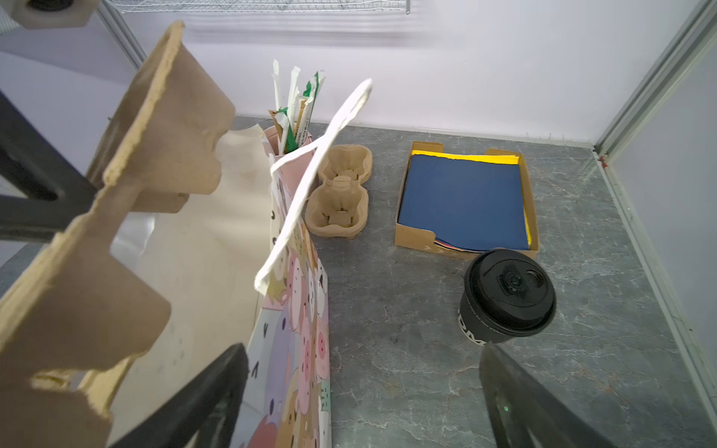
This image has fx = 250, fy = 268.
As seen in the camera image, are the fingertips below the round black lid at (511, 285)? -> Yes.
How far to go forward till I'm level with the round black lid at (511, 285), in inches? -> Approximately 5.4 inches.
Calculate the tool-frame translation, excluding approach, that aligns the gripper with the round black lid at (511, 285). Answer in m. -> 0.156 metres to the right; 0.089 metres down.
